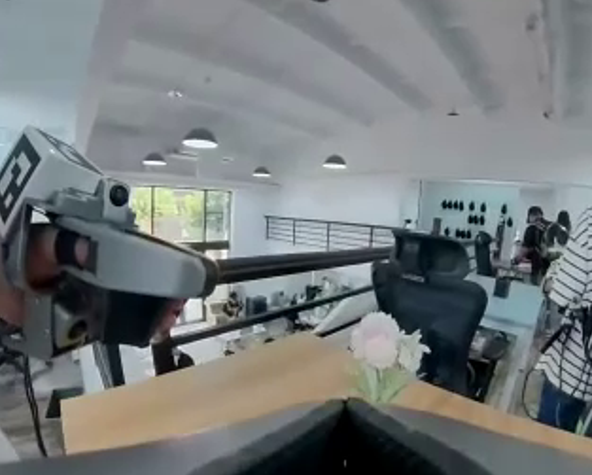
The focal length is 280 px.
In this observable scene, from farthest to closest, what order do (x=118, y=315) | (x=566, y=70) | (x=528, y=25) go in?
1. (x=566, y=70)
2. (x=528, y=25)
3. (x=118, y=315)

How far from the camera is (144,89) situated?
4644 millimetres

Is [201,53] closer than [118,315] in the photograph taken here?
No

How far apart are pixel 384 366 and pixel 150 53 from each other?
4.987 meters

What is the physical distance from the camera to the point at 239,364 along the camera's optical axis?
0.803 metres

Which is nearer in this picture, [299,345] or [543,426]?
[543,426]

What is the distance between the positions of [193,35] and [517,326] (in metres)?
4.681

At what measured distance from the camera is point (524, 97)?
11.984 ft

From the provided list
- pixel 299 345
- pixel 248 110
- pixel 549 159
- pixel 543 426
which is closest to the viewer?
pixel 543 426

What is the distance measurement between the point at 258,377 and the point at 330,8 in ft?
12.662

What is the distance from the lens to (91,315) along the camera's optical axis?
0.198m

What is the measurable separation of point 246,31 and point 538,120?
5.064 meters

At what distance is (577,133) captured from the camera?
3456mm

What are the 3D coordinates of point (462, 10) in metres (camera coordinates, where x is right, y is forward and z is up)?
(1.693, 2.396, 2.576)

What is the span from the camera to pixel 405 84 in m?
4.498

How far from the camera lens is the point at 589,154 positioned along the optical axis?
3341mm

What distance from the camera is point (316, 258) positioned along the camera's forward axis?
49.27 inches

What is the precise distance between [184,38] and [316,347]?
436.6 cm

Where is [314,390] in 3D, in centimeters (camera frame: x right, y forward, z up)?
(3.9, 67.3, -39.2)

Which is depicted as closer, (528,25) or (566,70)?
(528,25)

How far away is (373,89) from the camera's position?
477.4 cm

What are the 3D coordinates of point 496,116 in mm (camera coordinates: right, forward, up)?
(3688, 4439, 2417)

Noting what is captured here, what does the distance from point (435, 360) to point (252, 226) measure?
6.506 m
